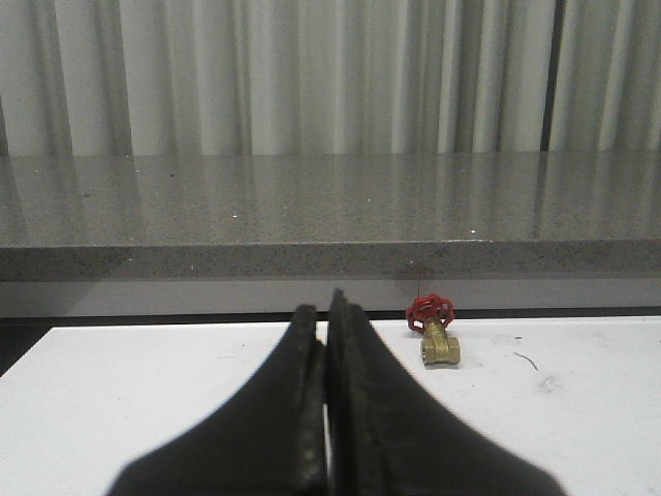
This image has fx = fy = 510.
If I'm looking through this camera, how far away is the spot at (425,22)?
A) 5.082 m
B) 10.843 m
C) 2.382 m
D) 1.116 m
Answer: D
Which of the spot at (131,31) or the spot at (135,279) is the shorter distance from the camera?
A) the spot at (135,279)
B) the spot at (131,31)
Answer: A
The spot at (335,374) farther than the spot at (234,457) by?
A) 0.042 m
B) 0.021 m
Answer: A
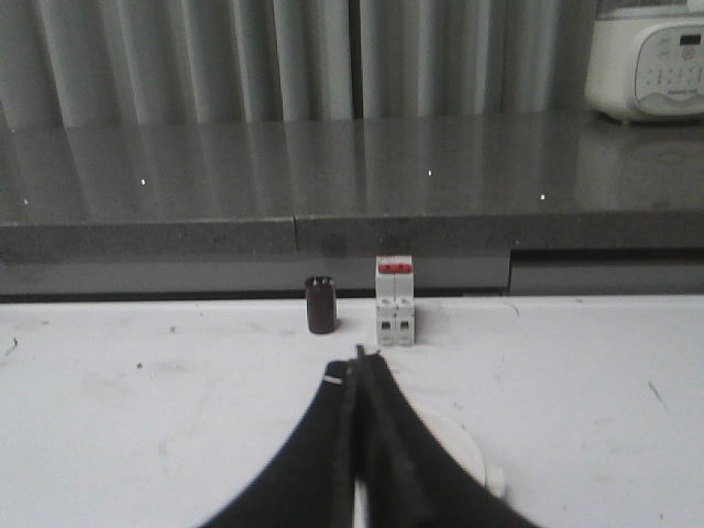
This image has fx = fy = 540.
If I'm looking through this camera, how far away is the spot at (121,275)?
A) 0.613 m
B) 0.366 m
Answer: A
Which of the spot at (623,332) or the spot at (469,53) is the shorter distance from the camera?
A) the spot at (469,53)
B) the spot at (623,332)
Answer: B
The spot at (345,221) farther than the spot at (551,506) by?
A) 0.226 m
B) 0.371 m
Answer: A
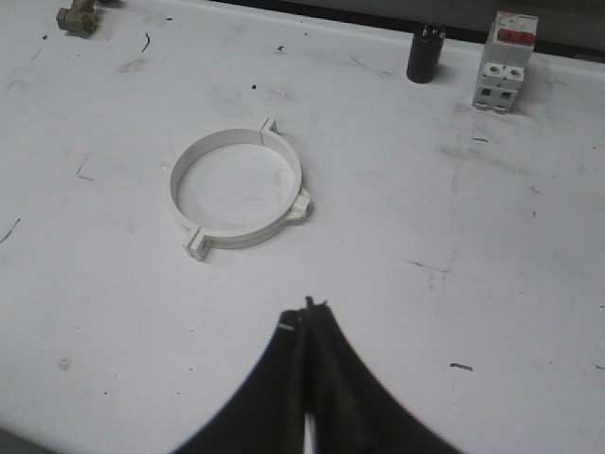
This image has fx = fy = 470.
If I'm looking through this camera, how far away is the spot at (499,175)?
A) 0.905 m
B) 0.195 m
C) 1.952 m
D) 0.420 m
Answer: D
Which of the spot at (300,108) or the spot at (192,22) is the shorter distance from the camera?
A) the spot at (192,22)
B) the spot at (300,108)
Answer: B
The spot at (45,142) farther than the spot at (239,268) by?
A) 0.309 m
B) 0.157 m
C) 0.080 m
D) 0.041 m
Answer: C
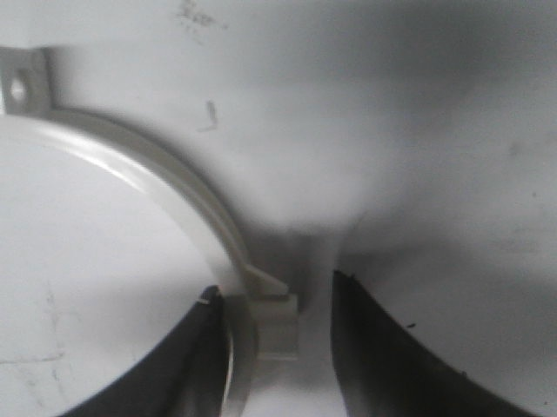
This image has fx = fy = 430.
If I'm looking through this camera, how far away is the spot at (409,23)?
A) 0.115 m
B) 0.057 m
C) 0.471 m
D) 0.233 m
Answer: A
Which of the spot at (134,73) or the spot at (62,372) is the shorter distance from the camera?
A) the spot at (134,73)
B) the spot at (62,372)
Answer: A
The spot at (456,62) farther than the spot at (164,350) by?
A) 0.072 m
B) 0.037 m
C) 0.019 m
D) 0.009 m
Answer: B
